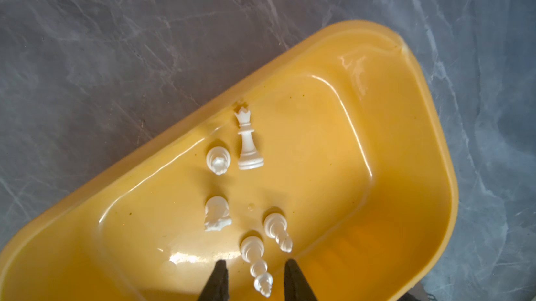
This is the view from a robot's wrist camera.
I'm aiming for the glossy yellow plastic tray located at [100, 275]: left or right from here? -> My answer: left.
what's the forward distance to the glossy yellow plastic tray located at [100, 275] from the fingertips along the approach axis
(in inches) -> 1.5 inches.
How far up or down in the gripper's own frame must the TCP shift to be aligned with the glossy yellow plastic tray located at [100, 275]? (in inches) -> Shift 2.2 inches down.
